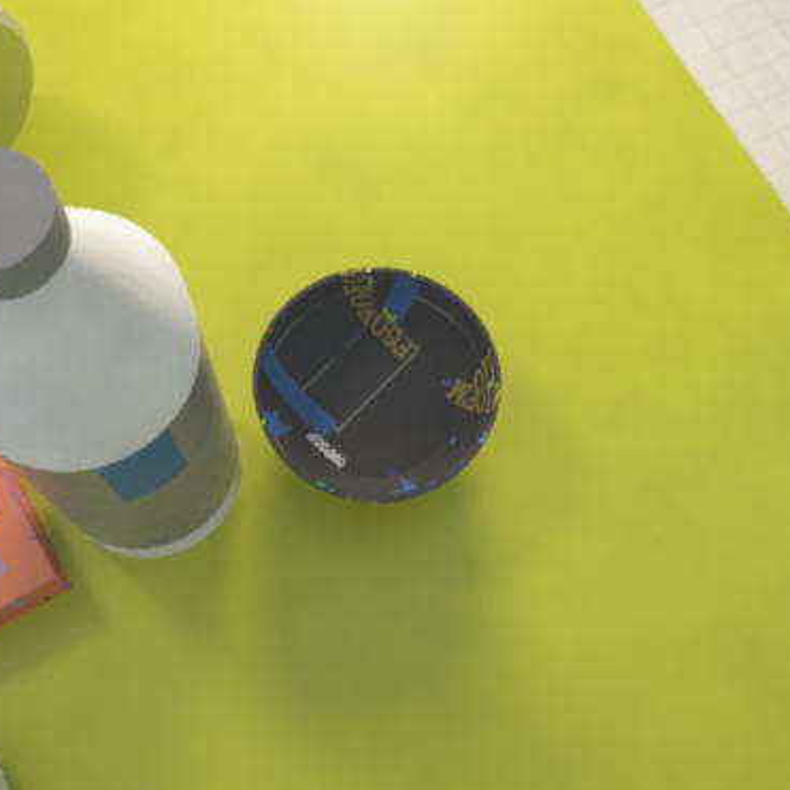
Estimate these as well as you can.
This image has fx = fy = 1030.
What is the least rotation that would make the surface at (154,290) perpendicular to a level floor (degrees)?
29 degrees

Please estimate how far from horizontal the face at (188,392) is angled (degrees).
90 degrees

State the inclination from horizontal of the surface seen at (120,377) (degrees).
61 degrees

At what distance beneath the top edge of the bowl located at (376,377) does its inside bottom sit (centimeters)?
2.8 cm

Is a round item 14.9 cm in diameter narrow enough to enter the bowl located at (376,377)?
Nope

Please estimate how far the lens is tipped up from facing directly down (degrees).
21 degrees

